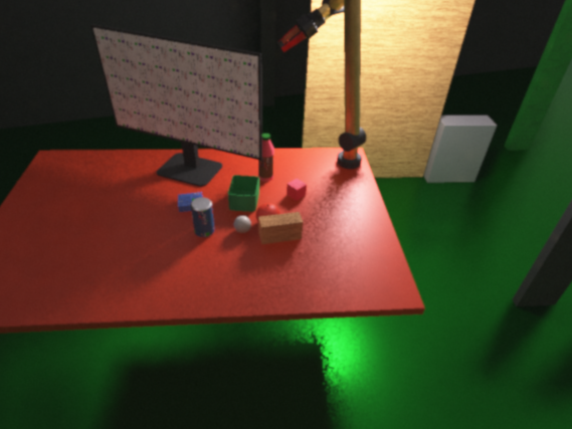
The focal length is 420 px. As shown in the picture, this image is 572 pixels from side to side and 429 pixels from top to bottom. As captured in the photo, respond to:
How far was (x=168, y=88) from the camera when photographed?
146.5cm

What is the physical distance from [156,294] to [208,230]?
10.59 inches

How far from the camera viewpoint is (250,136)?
1463 millimetres

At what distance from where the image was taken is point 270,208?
4.570 feet

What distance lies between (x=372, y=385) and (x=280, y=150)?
1.097 m

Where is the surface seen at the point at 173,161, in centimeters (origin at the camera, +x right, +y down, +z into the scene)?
(-45.5, -21.5, 170.0)

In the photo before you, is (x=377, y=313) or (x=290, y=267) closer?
(x=377, y=313)

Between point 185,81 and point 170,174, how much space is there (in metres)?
0.375

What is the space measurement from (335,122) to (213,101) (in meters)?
1.410

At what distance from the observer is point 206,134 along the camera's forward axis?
1.527m

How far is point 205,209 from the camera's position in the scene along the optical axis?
130.9 centimetres

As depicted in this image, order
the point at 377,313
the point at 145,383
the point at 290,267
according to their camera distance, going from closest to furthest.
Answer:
the point at 377,313, the point at 290,267, the point at 145,383

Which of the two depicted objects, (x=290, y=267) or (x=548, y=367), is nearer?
(x=290, y=267)

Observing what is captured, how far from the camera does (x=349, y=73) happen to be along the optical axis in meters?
1.509

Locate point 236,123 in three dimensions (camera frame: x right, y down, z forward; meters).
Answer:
(-0.171, -0.316, 1.450)

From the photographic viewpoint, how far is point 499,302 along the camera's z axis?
2.192 m

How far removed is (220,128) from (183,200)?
287 millimetres

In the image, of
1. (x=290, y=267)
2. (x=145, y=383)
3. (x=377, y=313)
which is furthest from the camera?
(x=145, y=383)

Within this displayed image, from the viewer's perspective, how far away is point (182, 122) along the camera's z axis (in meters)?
1.533

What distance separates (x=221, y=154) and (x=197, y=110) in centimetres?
31.7

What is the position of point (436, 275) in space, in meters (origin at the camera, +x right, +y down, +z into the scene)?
(0.837, 0.340, 2.323)

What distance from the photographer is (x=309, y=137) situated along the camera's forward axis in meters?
2.765

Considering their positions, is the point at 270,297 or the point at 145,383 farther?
the point at 145,383
